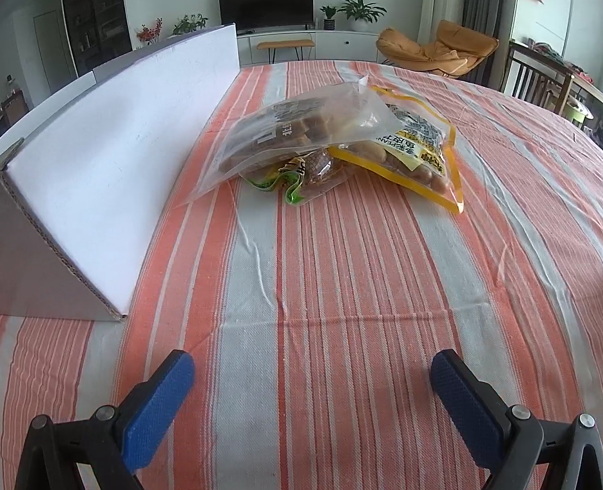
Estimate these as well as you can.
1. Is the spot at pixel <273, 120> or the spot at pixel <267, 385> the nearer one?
spot at pixel <267, 385>
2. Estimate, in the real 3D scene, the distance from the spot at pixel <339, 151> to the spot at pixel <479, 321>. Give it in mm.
127
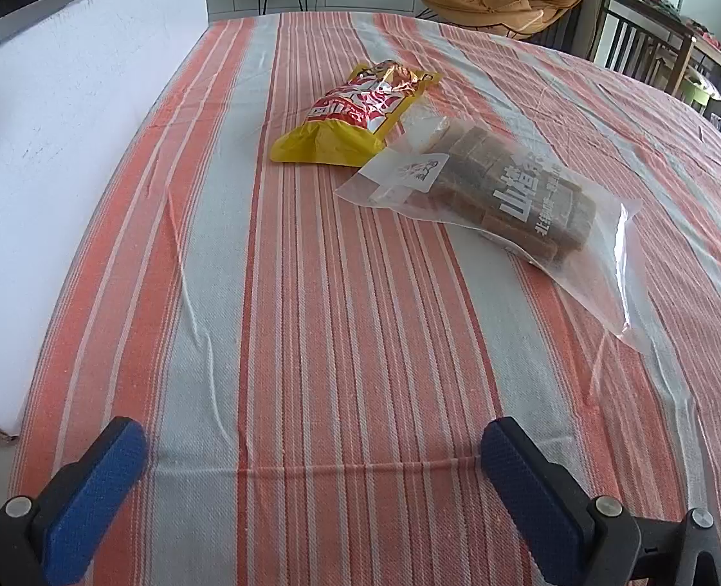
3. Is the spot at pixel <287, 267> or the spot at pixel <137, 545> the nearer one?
spot at pixel <137, 545>
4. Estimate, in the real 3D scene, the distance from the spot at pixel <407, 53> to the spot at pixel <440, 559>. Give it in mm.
387
